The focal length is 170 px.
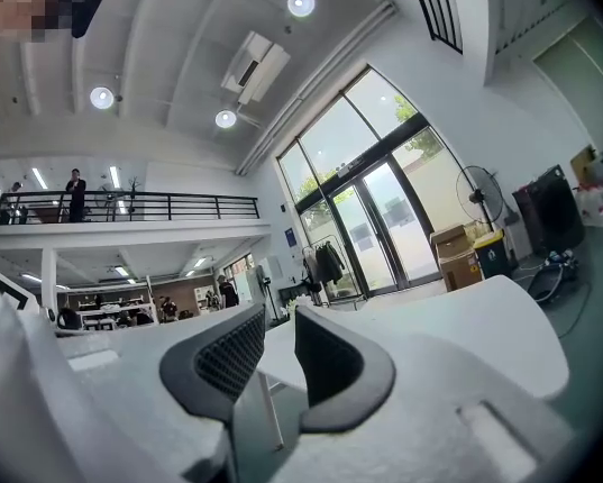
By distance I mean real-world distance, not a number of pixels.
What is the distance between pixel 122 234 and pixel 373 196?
16.618ft

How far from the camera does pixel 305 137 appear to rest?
161.95 inches

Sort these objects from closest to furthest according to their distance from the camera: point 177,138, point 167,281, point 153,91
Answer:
point 153,91 → point 177,138 → point 167,281

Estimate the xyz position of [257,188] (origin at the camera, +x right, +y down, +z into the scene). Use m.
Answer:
(-1.417, -1.740, 5.238)

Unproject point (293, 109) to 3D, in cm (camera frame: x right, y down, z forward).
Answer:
(-11.2, -328.6, 353.2)

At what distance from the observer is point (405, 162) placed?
107.72 inches

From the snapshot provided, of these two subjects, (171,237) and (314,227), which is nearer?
(171,237)

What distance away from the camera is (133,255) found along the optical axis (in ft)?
11.11

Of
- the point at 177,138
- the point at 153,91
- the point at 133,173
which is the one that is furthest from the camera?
the point at 177,138

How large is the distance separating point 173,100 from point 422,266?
22.268ft

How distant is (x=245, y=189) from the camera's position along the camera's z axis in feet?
17.01

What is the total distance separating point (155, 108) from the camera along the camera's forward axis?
2.76m

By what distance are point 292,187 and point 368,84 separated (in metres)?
3.20

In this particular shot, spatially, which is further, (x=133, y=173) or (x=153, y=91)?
(x=133, y=173)

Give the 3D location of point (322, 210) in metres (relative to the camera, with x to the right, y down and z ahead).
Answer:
(0.521, -0.737, 4.061)

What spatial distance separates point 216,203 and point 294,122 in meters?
3.07

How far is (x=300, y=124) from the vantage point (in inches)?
151.70

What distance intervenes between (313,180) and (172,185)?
3723mm

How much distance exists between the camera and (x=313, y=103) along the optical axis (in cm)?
338.5

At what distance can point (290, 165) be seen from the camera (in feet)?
15.14

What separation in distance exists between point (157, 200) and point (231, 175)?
98.84 inches

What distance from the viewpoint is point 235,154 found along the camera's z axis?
5158 mm

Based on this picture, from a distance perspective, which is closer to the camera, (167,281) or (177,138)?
(177,138)
